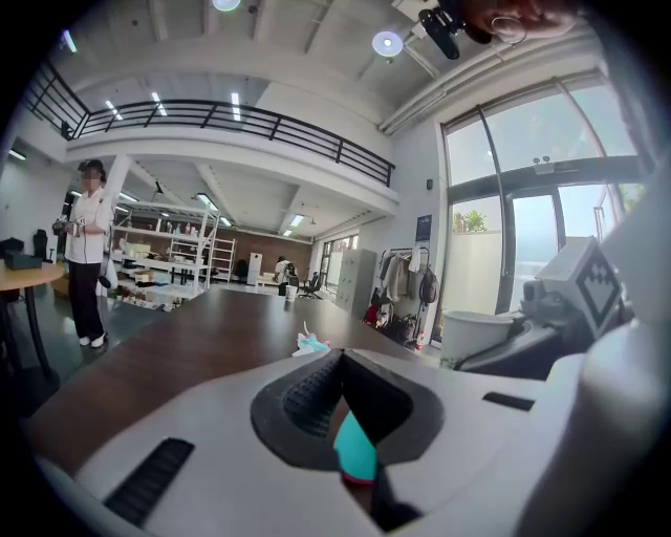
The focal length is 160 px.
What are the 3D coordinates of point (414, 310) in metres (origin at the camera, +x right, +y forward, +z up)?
(1.204, 2.293, -0.635)

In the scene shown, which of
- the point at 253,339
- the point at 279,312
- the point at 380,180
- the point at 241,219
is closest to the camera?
the point at 253,339

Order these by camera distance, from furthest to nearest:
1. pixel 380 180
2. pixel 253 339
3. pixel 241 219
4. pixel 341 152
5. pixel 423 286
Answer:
pixel 241 219 → pixel 380 180 → pixel 341 152 → pixel 423 286 → pixel 253 339

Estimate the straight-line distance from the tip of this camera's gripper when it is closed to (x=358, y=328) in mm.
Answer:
586

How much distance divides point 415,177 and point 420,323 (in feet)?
8.560

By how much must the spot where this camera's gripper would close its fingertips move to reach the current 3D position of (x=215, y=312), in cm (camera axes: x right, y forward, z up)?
(-47.2, 39.7, -10.5)

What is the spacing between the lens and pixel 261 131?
201.9 cm

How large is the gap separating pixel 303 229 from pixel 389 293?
376.5cm

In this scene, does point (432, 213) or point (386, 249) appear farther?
point (386, 249)

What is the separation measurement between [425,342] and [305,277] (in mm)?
4503

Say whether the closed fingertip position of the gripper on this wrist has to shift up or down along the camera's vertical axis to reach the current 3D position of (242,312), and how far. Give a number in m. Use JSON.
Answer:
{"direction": "down", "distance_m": 0.119}

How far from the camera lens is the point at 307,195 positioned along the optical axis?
10.432 feet

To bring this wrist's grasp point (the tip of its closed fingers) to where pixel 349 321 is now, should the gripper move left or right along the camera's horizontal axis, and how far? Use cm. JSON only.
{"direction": "right", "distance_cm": 5.1}

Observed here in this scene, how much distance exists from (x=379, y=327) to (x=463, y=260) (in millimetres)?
1756

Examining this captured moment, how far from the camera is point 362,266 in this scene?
3.326 m

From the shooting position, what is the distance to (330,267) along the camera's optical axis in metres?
5.355

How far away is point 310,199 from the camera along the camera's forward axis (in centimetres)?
335.7

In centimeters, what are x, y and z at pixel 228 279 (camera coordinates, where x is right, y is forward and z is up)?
(-387.7, 496.9, -32.3)

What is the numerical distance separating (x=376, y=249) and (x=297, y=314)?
3002 millimetres

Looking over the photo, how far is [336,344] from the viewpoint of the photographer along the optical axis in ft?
1.562

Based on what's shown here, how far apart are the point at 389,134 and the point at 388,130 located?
14.1 cm

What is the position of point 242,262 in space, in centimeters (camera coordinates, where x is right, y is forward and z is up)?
(-333.1, 509.0, 27.1)

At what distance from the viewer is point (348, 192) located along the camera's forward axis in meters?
2.536

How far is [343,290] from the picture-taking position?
3709 mm

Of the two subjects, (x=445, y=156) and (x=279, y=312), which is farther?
(x=445, y=156)

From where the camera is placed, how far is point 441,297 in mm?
2272

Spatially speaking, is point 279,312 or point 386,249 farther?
point 386,249
